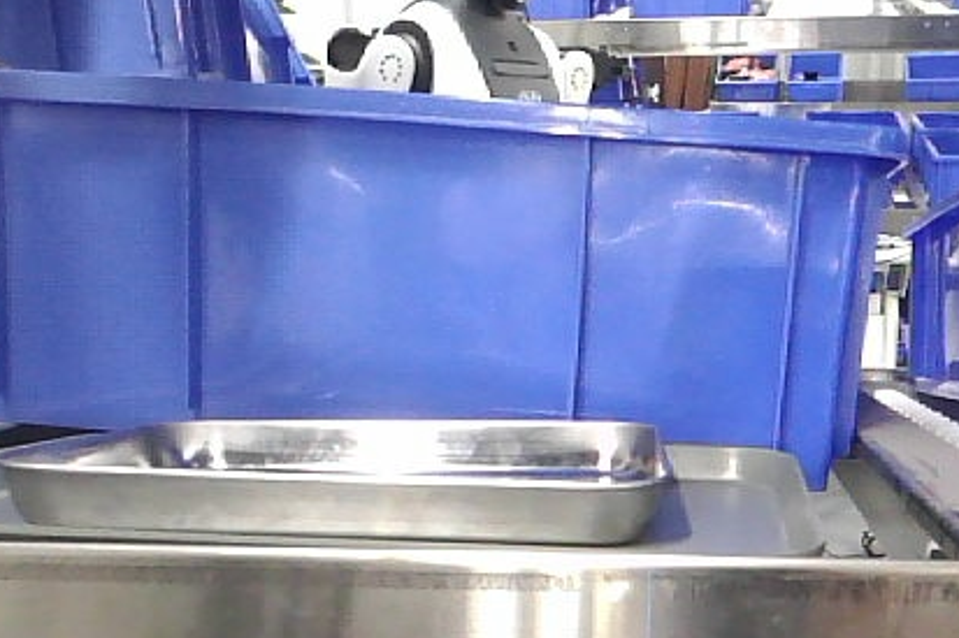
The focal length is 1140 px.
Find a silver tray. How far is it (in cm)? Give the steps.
Location: (247, 495)
Opposite edges: (3, 468), (662, 485)
Apparent span = sqrt((662 - 3)^2 + (485 - 468)^2) = 659 px
Actual span: about 20.9 cm
Depth = focal length * actual span / apparent span = 1140 * 20.9 / 659 = 36.2 cm
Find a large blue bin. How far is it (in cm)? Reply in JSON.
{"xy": [210, 251], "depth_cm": 55.3}
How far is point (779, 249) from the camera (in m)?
0.56
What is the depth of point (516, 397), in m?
0.56
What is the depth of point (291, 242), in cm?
55.1
